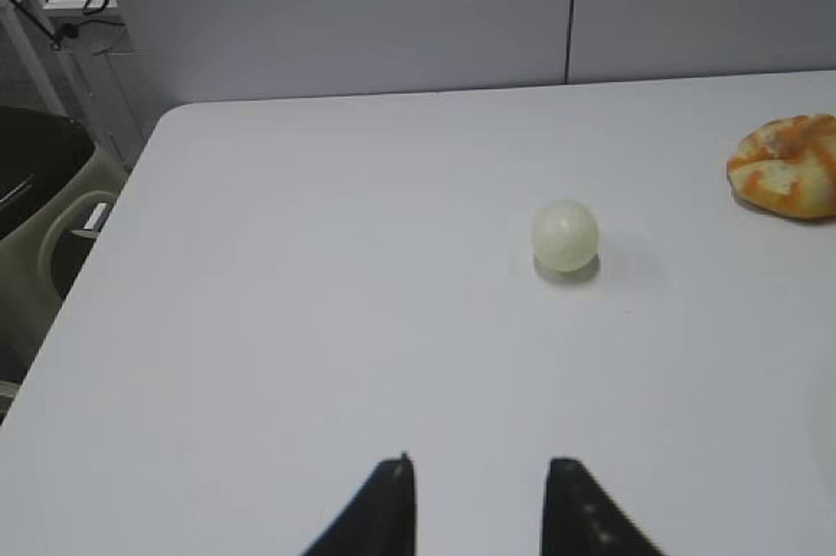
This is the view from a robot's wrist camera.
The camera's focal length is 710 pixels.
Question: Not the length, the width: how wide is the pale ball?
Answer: roughly 42 millimetres

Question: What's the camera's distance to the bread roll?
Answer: roughly 483 millimetres

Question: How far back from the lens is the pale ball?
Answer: roughly 448 millimetres

